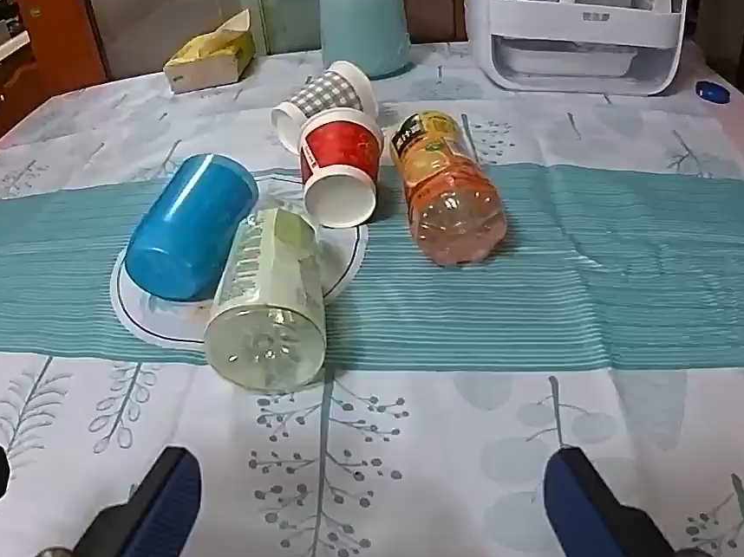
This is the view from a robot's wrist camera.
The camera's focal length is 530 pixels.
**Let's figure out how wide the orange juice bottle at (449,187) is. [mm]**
55

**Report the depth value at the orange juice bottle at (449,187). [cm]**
32.1

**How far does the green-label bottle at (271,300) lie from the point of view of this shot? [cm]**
25.9

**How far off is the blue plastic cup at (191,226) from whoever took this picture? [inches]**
13.3

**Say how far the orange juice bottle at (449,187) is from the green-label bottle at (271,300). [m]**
0.136

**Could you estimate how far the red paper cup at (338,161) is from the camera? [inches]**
14.5

